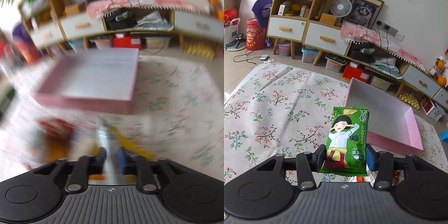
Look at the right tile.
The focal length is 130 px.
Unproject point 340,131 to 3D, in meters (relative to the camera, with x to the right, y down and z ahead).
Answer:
(0.005, 0.021, 0.141)

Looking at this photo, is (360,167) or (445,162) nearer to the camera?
(360,167)

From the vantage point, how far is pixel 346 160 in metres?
0.12

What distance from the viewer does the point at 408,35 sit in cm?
97.8

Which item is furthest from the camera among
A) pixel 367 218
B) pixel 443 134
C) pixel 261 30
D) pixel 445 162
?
pixel 443 134

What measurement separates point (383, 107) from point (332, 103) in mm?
191

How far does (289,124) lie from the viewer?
27.1 cm

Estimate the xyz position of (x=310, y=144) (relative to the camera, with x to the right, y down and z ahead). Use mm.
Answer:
(-53, 67, 257)

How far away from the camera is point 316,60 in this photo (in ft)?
3.61

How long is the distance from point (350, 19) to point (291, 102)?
110.6cm

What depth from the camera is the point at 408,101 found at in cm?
121.3

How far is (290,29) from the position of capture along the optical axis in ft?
2.85

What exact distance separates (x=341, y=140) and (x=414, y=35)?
1.40m

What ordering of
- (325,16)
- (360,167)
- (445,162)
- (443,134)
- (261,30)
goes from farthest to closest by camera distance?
1. (443,134)
2. (261,30)
3. (325,16)
4. (445,162)
5. (360,167)

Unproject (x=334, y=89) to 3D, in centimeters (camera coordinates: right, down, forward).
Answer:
(-0.4, -7.0, 40.6)

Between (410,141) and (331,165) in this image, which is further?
(410,141)

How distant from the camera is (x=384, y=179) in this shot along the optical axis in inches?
2.39

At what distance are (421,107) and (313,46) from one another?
1352 mm

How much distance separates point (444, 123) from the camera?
1.29 meters

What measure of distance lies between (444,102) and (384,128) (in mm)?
1327

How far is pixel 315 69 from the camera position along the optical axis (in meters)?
1.09

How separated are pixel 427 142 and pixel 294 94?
49.5 cm

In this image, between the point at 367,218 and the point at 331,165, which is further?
the point at 331,165
